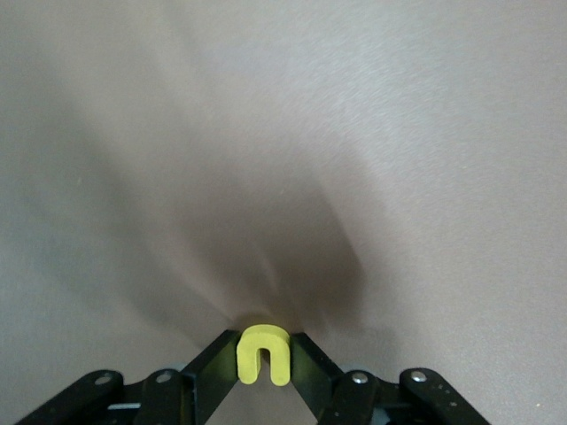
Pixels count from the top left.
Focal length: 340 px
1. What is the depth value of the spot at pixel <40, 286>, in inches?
6 inches
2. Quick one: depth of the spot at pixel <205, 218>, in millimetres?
143 millimetres
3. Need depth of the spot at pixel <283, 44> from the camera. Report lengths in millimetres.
129 millimetres
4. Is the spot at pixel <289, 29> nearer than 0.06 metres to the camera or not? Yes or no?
no
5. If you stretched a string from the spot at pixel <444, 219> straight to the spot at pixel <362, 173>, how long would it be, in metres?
0.04 metres
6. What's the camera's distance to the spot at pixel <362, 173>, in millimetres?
135 millimetres
